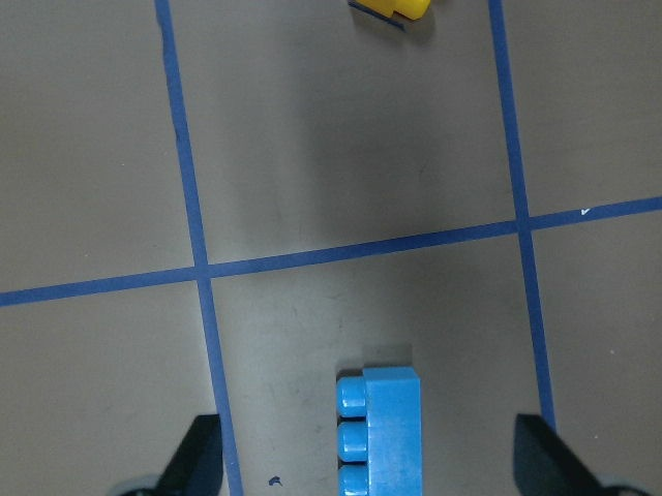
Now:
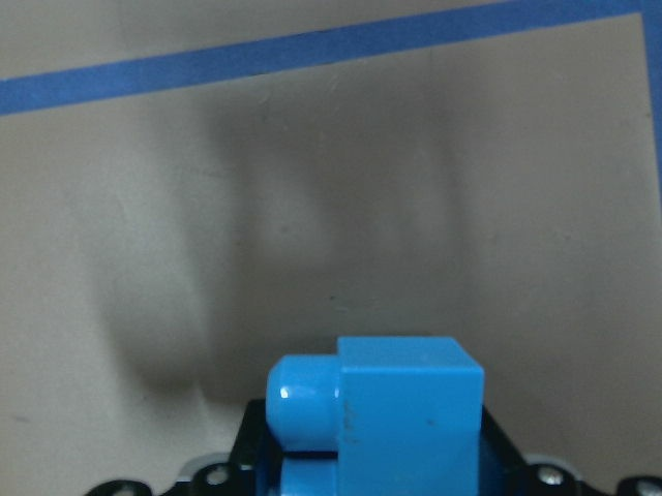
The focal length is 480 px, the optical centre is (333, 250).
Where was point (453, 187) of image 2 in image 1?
[433, 305]
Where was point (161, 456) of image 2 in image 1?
[302, 416]
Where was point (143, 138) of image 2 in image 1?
[304, 282]
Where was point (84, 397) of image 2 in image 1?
[272, 388]
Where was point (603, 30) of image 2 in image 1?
[501, 238]
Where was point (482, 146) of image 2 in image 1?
[446, 287]
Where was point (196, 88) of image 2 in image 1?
[326, 262]
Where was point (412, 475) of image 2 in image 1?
[408, 423]
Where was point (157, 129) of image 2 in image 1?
[310, 278]
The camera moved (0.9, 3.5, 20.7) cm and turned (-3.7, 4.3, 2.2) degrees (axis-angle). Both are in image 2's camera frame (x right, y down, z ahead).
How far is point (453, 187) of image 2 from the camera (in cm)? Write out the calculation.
In image 1: (433, 305)
Lens distortion: small
Without the rotation = (433, 305) rotated by (3.7, -4.3, -2.2) degrees = (397, 270)
Shift in y = 270 - 187 = 83 px
Pixels from centre = 270 - 250 = 20 px
Depth = (focal length * move down - pixels from centre * move ahead) / shift = (480 * 3.5 - 20 * 20.7) / 83 = (1680 - 414) / 83 = 1266 / 83 = 15.3 cm
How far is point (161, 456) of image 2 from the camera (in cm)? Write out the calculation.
In image 1: (302, 416)
Lens distortion: small
Without the rotation = (302, 416) rotated by (3.7, -4.3, -2.2) degrees = (272, 385)
Shift in x = 272 - 161 = 111 px
Pixels from centre = 272 - 333 = -61 px
Depth = (focal length * move right - pixels from centre * move ahead) / shift = (480 * 0.9 - (-61) * 20.7) / 111 = (432 - (-1262.7)) / 111 = 1694.7 / 111 = 15.3 cm
